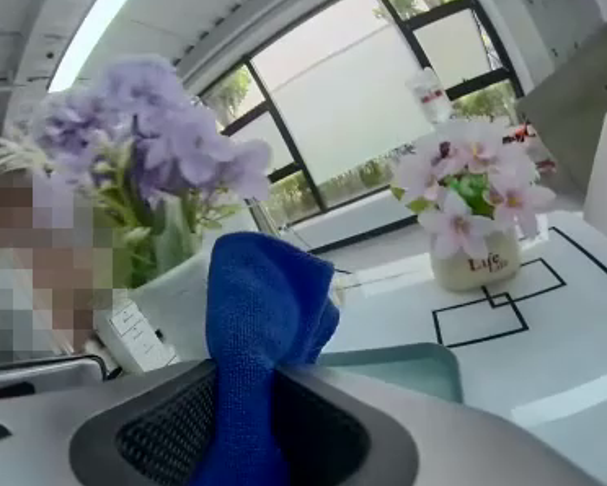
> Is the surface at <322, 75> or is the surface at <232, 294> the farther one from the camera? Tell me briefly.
the surface at <322, 75>
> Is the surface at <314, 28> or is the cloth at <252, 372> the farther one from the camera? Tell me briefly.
the surface at <314, 28>
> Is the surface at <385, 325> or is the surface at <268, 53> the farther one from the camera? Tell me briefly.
the surface at <268, 53>
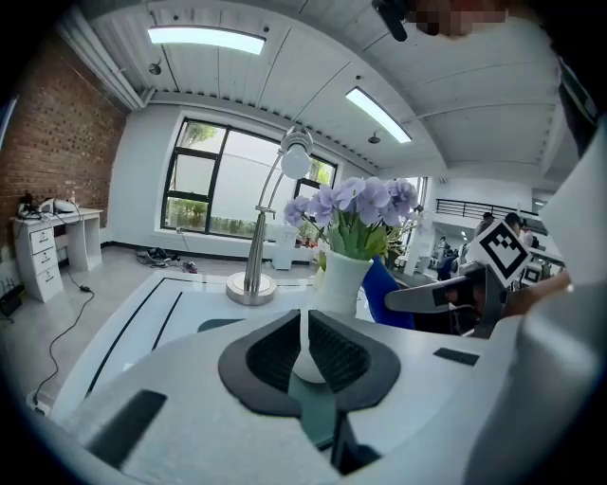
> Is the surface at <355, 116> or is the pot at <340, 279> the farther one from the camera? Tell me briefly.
the surface at <355, 116>
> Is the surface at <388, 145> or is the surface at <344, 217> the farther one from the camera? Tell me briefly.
the surface at <388, 145>
